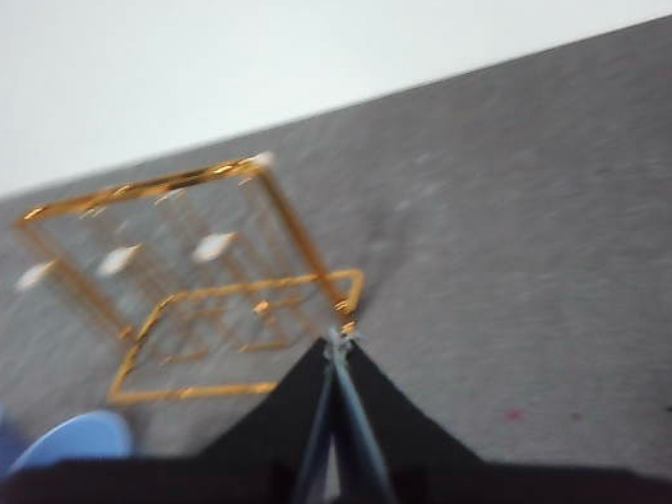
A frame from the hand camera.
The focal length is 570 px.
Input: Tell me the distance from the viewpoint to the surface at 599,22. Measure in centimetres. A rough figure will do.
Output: 67 cm
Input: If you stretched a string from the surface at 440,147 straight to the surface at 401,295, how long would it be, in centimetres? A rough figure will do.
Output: 22 cm
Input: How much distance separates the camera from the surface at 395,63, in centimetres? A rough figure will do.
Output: 75 cm
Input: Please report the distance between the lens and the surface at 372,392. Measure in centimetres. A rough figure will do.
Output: 10 cm
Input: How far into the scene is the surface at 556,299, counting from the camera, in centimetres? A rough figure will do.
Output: 42 cm
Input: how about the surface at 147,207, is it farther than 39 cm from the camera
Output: yes
